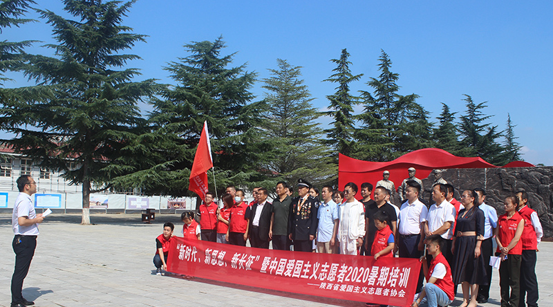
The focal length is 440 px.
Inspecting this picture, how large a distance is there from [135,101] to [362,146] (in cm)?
1877

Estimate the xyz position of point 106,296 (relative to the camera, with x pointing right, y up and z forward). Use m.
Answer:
(-2.39, -2.00, 6.14)

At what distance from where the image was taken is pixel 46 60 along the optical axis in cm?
2254

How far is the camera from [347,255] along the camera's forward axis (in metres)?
6.04

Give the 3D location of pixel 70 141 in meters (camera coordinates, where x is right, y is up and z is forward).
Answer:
(-11.11, 0.65, 23.77)

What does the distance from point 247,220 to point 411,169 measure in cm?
461

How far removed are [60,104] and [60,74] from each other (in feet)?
5.32

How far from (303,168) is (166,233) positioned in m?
26.8

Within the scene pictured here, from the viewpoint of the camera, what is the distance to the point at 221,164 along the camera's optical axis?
2773cm

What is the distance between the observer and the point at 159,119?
25389 mm

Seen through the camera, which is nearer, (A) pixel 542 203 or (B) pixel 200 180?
(B) pixel 200 180

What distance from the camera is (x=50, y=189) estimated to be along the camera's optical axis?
139 feet

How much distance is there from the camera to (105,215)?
111ft

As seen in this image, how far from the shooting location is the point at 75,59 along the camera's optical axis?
24082 mm

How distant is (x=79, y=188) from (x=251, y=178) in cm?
2573

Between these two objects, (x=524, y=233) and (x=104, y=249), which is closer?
(x=524, y=233)

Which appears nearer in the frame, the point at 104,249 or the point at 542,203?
the point at 104,249

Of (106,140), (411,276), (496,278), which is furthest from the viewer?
(106,140)

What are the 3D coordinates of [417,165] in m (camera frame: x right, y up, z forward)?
(6.14, -0.53, 19.26)

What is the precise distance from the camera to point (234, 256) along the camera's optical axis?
7.37 m

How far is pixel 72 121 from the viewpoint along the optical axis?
71.1 feet

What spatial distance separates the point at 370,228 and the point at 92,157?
21.1 meters

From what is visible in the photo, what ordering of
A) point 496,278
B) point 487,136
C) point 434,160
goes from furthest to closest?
1. point 487,136
2. point 434,160
3. point 496,278
